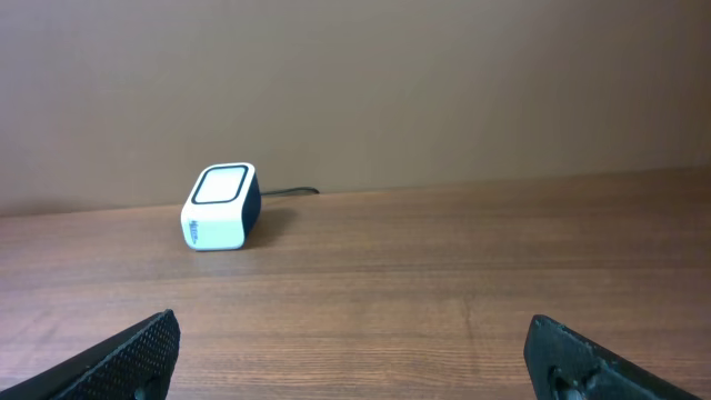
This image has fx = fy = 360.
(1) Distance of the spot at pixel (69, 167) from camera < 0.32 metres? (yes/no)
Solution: no
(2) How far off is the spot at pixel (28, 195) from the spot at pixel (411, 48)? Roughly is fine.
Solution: 0.77 metres
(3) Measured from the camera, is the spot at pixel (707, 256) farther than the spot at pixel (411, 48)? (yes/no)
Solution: no
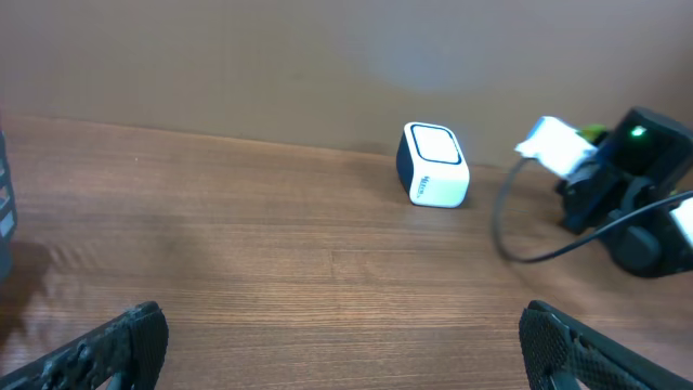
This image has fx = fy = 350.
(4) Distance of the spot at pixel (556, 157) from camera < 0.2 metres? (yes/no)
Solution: no
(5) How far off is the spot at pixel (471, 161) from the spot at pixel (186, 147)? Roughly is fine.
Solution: 0.52 metres
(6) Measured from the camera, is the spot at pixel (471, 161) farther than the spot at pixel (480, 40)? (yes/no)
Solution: yes
